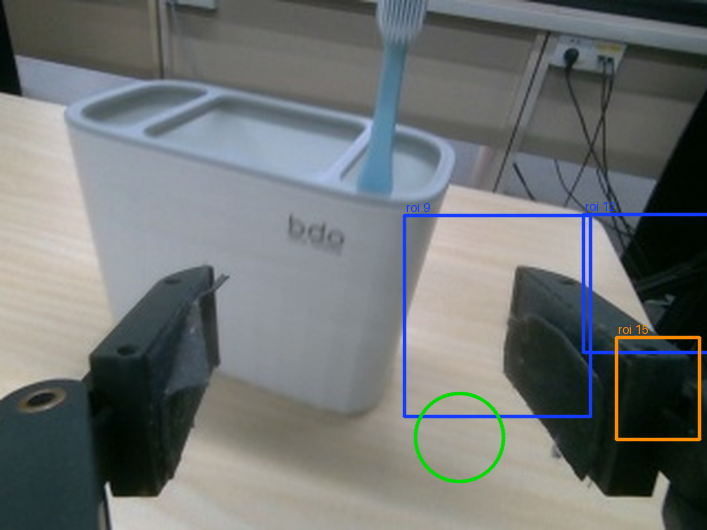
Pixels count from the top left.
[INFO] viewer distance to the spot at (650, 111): 53.9 inches
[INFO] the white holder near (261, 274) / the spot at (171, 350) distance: 4.5 inches
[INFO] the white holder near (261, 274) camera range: 7.3 inches
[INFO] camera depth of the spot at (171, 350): 2.9 inches
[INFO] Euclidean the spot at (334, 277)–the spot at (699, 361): 53.9 inches
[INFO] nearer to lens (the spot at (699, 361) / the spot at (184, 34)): the spot at (699, 361)
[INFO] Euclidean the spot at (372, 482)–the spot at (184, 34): 64.2 inches
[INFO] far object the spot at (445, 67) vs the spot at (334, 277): the spot at (445, 67)
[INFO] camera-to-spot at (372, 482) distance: 7.8 inches
